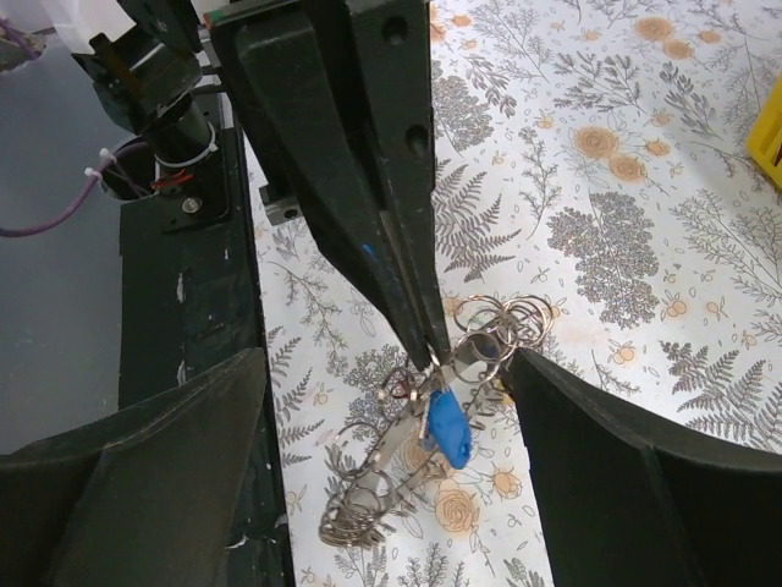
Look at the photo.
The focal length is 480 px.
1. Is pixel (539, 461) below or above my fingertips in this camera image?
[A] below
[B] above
A
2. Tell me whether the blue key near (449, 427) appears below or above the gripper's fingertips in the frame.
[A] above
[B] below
B
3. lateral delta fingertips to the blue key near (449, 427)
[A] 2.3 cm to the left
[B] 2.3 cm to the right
B
